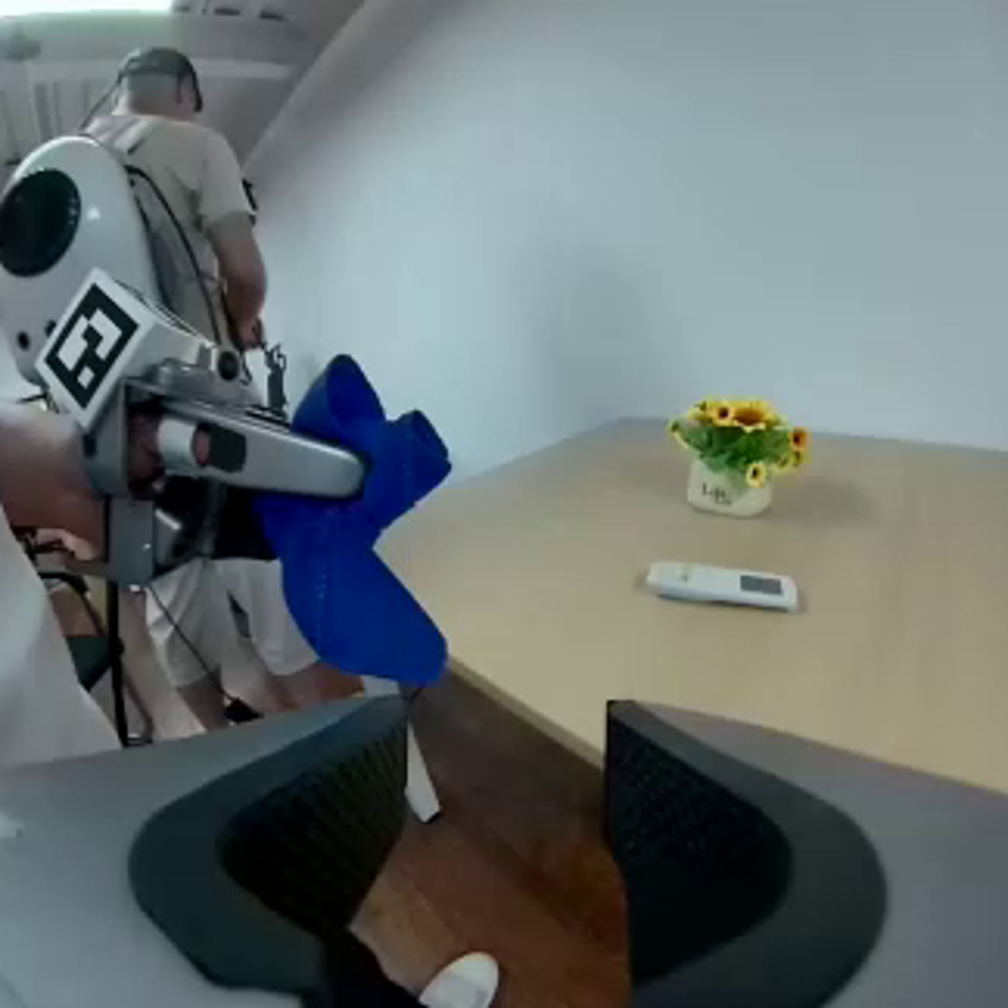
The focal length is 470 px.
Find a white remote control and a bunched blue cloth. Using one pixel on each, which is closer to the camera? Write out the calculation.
White remote control: pixel (723, 586), depth: about 45.7 cm
Bunched blue cloth: pixel (362, 511), depth: about 22.7 cm
Comparison: 22.7 < 45.7
Closer: bunched blue cloth
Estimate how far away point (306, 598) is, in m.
0.230
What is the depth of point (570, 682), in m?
0.380
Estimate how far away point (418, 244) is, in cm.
177.3
